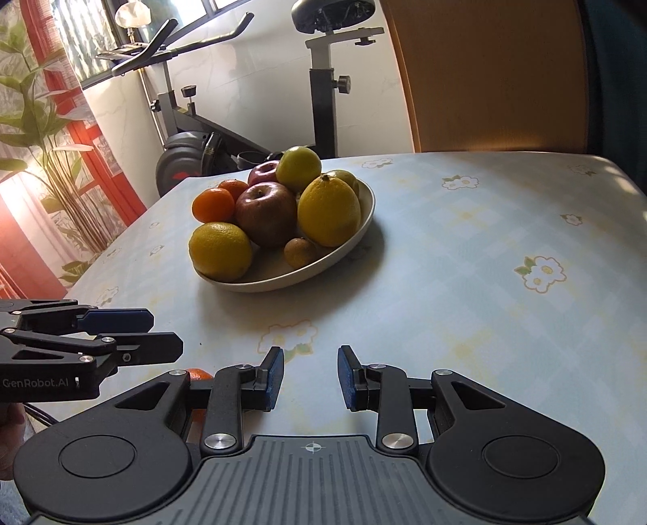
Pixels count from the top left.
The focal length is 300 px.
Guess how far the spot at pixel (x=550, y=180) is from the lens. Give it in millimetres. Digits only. 263
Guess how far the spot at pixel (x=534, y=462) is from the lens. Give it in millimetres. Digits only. 40
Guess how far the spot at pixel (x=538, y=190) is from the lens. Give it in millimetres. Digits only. 256
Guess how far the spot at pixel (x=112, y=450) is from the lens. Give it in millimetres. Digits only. 45
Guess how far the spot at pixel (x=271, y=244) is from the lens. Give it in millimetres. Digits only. 285
